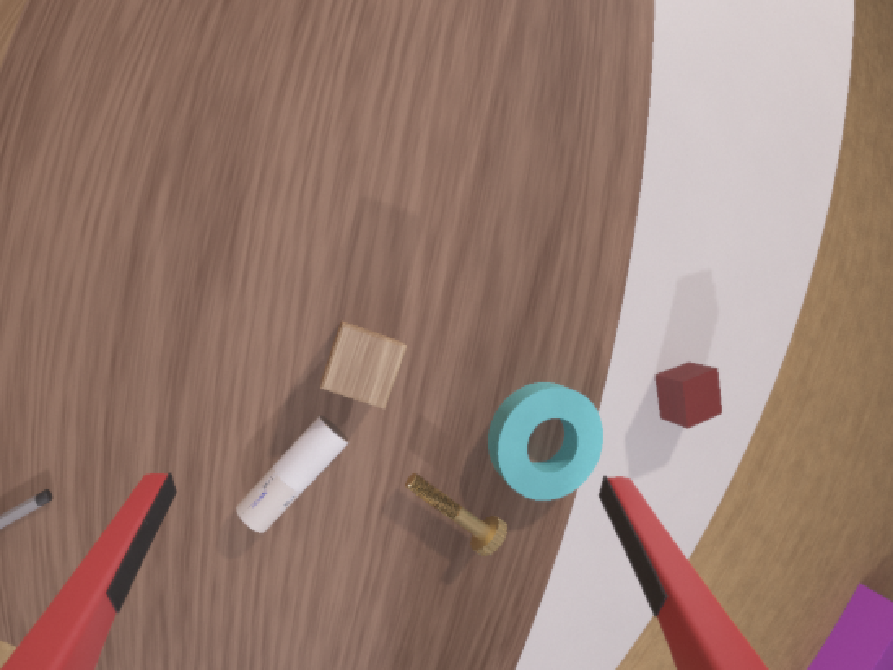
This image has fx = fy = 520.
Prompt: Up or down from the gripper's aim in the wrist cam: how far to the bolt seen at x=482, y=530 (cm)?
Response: 13.2 centimetres down

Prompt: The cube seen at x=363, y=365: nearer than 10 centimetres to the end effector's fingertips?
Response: no

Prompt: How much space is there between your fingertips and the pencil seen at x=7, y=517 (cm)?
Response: approx. 28.8 centimetres

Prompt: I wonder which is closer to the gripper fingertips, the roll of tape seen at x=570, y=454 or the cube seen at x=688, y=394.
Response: the roll of tape

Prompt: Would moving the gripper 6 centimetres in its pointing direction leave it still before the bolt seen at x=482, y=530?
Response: yes

